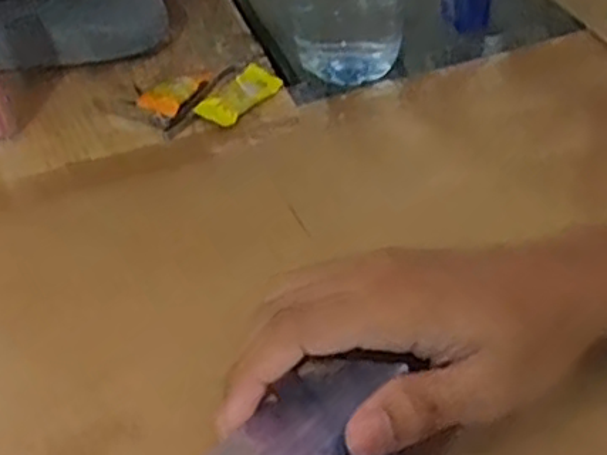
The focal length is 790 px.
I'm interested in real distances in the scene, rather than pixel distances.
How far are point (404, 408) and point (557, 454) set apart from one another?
7.9 centimetres

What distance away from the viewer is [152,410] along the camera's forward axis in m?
0.317

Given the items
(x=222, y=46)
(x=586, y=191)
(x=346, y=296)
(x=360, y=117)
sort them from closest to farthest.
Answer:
(x=346, y=296), (x=586, y=191), (x=360, y=117), (x=222, y=46)

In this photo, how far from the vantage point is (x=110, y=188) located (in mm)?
419

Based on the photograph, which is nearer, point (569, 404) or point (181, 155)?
point (569, 404)

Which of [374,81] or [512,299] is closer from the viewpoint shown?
[512,299]

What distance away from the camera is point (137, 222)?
40.0 centimetres

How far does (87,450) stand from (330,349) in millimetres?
107

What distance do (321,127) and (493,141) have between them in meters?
0.098

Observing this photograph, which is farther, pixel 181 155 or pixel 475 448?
pixel 181 155

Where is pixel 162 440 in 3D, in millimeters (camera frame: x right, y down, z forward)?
(-54, 81, 306)

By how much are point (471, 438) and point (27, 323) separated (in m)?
0.204

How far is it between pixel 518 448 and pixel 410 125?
21.1cm

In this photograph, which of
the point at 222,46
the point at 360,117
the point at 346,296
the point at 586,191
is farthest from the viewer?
the point at 222,46

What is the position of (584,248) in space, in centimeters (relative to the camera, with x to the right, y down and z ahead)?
(11.4, 0.8, 31.6)

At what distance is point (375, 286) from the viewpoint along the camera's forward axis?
0.944ft

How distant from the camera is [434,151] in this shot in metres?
0.428

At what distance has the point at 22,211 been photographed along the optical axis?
0.416 metres

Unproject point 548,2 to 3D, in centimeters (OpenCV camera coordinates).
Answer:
(16.6, -15.3, 53.2)

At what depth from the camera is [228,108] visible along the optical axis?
0.455 m

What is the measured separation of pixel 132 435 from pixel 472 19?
1.169ft

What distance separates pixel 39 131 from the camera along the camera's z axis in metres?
0.462

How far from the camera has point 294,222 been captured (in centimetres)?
39.9
